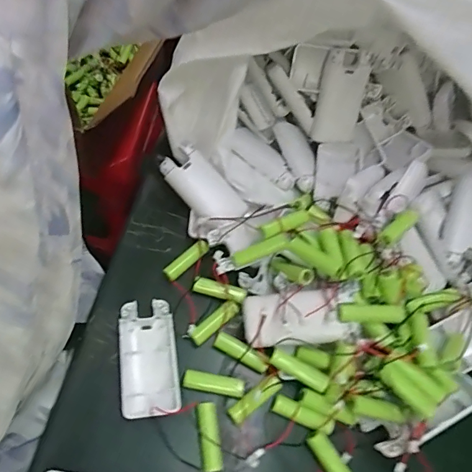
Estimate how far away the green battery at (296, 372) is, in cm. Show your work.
Edges: (271, 354), (328, 386)
Physical size ~ 5.4 cm
Apparent size = sqrt((328 - 271)**2 + (386 - 354)**2) = 65 px
Focal length ~ 410 px
Depth = focal length * physical size / apparent size = 410 * 5.4 / 65 = 34.1 cm
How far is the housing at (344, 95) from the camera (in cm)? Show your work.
Edges: (351, 52), (328, 142)
Physical size ~ 10.0 cm
Apparent size = sqrt((351 - 328)**2 + (142 - 52)**2) = 93 px
Depth = focal length * physical size / apparent size = 410 * 10.0 / 93 = 44.1 cm
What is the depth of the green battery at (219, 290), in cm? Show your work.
Edges: (193, 283), (246, 297)
Physical size ~ 5.1 cm
Apparent size = sqrt((246 - 193)**2 + (297 - 283)**2) = 55 px
Depth = focal length * physical size / apparent size = 410 * 5.1 / 55 = 38.0 cm
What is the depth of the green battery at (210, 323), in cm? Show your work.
Edges: (191, 340), (237, 304)
Physical size ~ 5.3 cm
Apparent size = sqrt((237 - 191)**2 + (340 - 304)**2) = 58 px
Depth = focal length * physical size / apparent size = 410 * 5.3 / 58 = 37.5 cm
